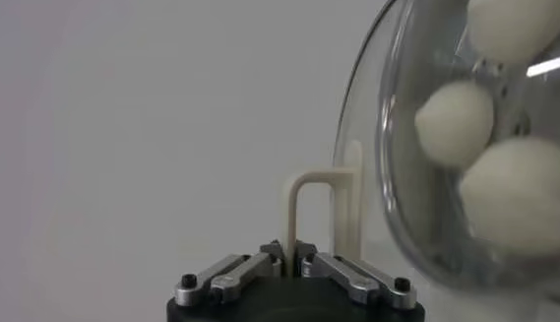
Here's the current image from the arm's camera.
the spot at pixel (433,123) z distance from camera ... 0.27 m
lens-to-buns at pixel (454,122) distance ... 0.26 m
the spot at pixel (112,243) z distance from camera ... 0.48 m
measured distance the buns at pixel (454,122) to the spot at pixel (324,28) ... 0.32 m
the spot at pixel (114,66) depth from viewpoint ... 0.50 m
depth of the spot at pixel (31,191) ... 0.48 m
